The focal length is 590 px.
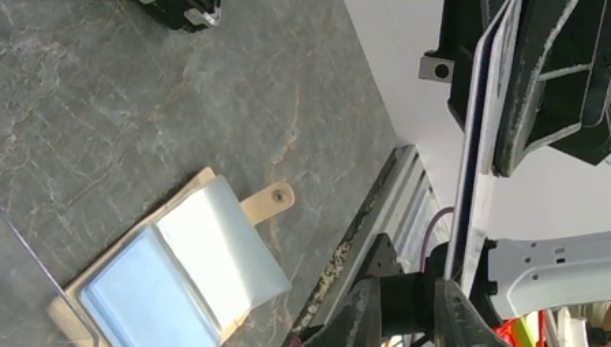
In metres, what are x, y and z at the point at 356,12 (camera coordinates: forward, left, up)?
(0.768, -0.067, 0.204)

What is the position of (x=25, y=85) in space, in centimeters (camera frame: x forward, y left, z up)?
(35.0, 14.6, 4.6)

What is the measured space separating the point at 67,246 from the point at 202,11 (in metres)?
0.181

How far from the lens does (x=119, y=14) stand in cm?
41.9

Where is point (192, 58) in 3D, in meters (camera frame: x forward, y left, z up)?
(0.472, 0.081, 0.086)

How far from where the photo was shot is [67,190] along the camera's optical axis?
0.355m

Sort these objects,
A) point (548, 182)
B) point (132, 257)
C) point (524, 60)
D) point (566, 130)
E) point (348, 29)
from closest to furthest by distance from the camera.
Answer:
1. point (524, 60)
2. point (566, 130)
3. point (132, 257)
4. point (348, 29)
5. point (548, 182)

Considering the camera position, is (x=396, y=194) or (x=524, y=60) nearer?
(x=524, y=60)

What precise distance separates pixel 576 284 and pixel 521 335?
1.570ft

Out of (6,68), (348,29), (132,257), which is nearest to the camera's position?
(6,68)

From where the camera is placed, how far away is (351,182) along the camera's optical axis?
0.652m

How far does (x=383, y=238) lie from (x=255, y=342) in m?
0.256

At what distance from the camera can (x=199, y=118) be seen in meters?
0.465

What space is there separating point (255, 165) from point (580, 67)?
1.106ft

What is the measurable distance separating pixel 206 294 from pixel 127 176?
3.63 inches

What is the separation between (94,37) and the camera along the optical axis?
0.397 metres

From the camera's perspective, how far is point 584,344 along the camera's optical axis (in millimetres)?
1429

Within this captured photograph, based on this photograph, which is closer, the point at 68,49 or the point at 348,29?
the point at 68,49

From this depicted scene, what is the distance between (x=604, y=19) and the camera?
208mm

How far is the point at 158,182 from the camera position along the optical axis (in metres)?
0.414

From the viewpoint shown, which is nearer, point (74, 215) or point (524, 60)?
point (524, 60)

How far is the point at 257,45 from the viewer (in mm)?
553

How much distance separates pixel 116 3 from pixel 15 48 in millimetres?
87
